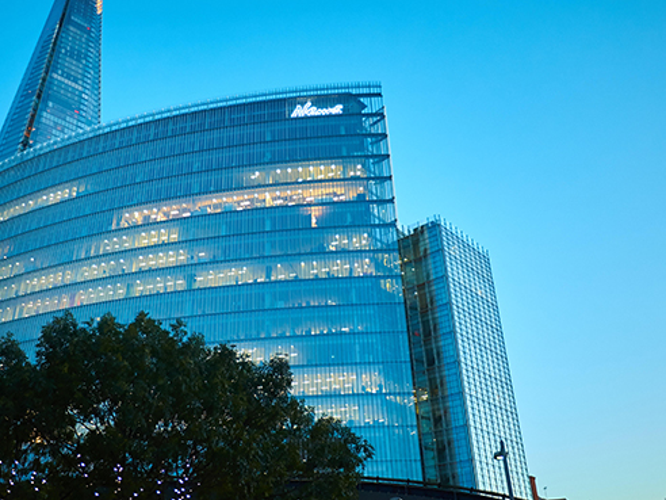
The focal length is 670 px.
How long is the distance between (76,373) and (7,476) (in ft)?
13.4

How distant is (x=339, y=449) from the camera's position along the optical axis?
89.2ft

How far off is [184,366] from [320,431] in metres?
6.56

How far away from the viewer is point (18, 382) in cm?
2385

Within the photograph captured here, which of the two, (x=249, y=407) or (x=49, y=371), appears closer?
(x=49, y=371)

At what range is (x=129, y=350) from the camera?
82.0 feet

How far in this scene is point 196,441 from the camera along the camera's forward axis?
2415cm

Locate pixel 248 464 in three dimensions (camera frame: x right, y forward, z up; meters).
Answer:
(-2.95, 23.15, -7.40)

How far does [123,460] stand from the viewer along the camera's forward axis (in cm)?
2306

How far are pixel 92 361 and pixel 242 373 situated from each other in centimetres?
681

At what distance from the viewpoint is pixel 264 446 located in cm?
2423

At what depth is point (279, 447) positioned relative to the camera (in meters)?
25.5

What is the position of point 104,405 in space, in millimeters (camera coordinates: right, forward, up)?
(-8774, 25314, -6020)

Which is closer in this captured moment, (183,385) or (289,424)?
(183,385)

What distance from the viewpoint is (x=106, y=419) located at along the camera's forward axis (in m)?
24.4

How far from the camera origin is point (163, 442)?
79.4ft

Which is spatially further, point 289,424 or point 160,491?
point 289,424

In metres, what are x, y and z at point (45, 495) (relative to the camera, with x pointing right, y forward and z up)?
(-9.05, 20.64, -7.74)

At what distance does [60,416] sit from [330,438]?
1082 centimetres

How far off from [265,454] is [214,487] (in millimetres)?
2347

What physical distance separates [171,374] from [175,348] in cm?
99
